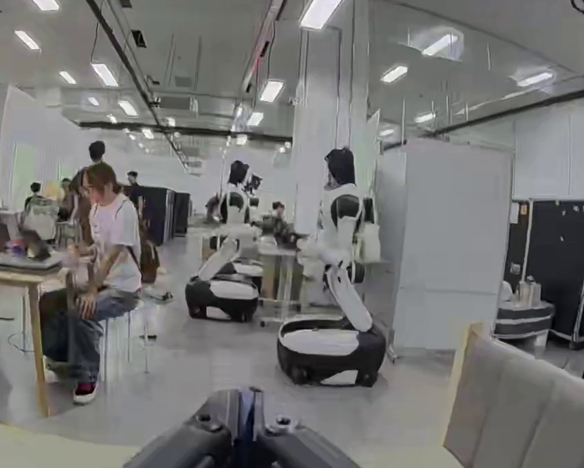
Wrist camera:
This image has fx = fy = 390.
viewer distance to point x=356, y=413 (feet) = 6.7
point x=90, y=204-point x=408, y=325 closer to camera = point x=90, y=204
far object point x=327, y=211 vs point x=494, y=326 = point x=494, y=326
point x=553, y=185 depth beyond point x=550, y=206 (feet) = 7.6
